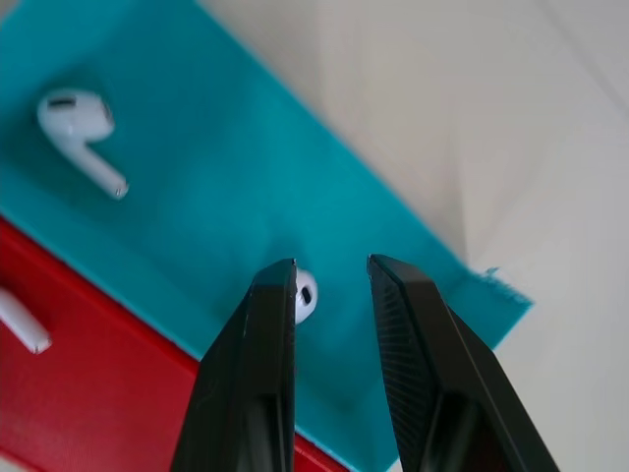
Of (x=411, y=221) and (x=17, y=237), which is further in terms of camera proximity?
(x=411, y=221)

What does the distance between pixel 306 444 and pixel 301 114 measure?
114mm

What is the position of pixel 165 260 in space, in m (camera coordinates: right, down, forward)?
(-0.049, 0.008, 0.134)

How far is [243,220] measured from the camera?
0.150 metres

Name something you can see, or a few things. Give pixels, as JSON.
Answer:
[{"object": "earbud", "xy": [304, 293]}]

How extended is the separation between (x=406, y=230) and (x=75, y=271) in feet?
0.408

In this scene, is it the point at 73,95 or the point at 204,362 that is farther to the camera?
the point at 73,95

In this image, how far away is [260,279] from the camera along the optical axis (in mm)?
82

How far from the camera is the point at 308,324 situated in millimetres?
150

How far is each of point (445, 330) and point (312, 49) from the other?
0.401 ft

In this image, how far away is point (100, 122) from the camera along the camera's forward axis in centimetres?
11.5

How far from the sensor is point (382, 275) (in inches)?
3.30

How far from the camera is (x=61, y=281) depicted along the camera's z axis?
12.5 cm

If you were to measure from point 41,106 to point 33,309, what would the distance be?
0.211 feet

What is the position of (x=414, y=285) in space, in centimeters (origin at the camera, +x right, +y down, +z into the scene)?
(2.0, 1.0, 7.5)

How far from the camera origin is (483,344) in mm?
65

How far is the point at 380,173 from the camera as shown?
0.166 metres

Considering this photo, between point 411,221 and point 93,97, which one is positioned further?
point 411,221
